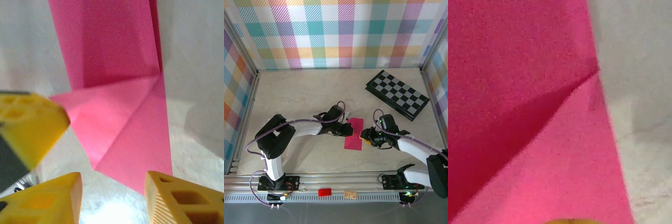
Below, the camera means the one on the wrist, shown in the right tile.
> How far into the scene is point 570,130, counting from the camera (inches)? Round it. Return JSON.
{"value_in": 5}
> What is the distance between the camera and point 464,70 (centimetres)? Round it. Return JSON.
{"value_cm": 11}
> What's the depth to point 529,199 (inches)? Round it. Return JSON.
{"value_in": 5}
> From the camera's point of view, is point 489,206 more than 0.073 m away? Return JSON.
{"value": true}
